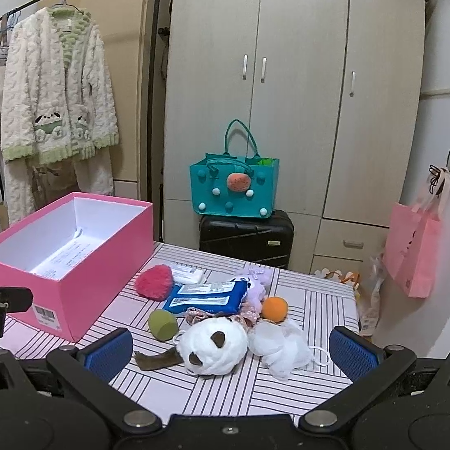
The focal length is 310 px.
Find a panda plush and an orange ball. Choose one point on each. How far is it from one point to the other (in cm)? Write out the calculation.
Panda plush: at (216, 346), depth: about 33.1 cm
Orange ball: at (274, 308), depth: about 44.8 cm
Gap across the image: about 8.4 cm
Depth gap = 44.8 - 33.1 = 11.7 cm
Straight-line distance = sqrt(gap across the image^2 + depth gap^2) = sqrt(8.4^2 + 11.7^2) = 14.4 cm
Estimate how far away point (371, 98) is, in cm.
98.1
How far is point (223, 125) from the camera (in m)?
1.112
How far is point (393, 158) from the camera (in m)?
1.084
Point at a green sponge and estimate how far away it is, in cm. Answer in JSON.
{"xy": [162, 324], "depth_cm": 39.6}
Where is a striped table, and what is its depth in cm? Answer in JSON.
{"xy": [267, 391], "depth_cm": 34.7}
